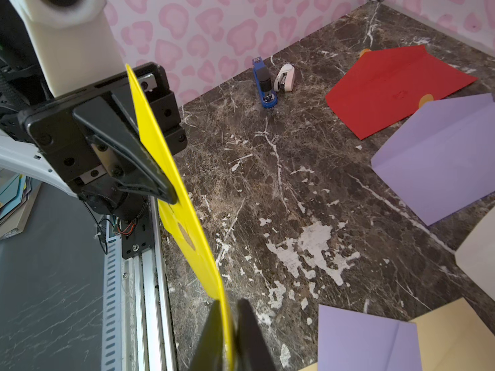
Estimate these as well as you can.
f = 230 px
**What's the distance to the yellow envelope at (x=463, y=356) from the camera position? Use cm. Roughly is fine.**
25

**Side of the yellow envelope at (x=463, y=356) with respect to the end effector: left or right?**
right

